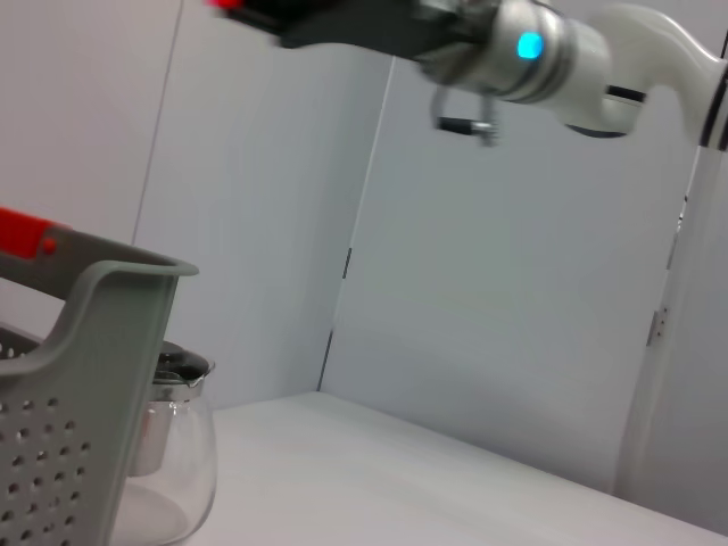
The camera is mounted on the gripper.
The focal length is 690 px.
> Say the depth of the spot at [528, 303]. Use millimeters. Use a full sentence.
From the lens, the spot at [528, 303] is about 879 mm away.
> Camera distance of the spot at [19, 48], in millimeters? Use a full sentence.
Measured from the camera, the spot at [19, 48] is 484 mm away.
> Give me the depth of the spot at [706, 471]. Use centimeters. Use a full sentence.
Relative to the camera, the spot at [706, 471] sits at a depth of 81 cm.
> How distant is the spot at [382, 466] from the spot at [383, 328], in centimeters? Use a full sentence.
The direct distance between the spot at [383, 328] and the spot at [382, 466] works out to 27 cm.
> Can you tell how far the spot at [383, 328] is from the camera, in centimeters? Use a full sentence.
Seen from the camera, the spot at [383, 328] lies at a depth of 95 cm.
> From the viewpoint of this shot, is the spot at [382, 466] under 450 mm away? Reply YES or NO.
NO.
